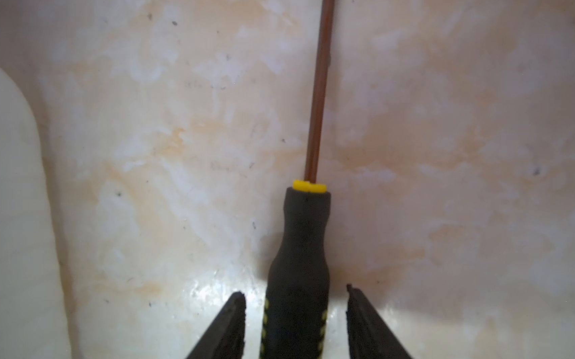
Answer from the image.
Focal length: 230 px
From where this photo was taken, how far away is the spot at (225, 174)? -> 10cm or so.
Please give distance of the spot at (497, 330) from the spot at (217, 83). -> 15cm or so.
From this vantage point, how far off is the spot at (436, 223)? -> Somewhere near 9cm.
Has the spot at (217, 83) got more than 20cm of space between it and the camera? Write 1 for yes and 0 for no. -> 0
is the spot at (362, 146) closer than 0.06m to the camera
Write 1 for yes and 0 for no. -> 0
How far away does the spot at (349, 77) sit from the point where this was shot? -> Roughly 9cm from the viewpoint.
